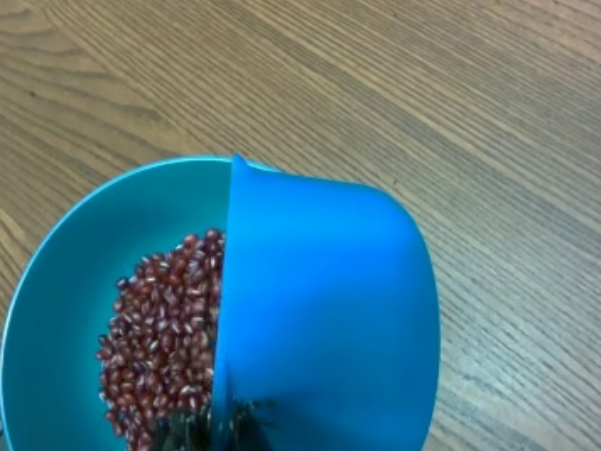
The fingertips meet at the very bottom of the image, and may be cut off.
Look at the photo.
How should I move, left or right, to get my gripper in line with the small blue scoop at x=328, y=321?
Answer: right
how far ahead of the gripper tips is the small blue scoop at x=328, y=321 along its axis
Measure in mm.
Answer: 13
